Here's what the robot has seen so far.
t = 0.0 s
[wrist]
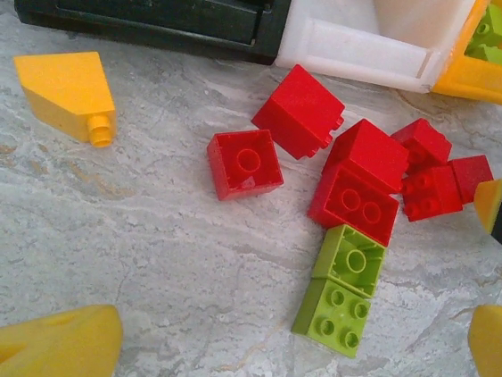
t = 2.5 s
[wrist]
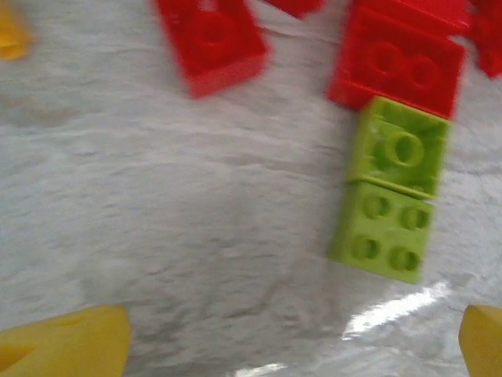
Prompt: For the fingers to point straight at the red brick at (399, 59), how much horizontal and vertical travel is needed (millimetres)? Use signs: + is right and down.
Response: [40, -60]

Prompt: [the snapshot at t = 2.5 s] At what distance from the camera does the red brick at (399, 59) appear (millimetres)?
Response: 134

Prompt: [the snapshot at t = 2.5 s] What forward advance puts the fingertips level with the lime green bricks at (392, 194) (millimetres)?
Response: 50

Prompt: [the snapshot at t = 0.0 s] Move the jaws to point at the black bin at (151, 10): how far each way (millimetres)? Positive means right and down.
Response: [-68, -79]

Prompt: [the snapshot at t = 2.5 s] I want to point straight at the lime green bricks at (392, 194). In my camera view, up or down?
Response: up

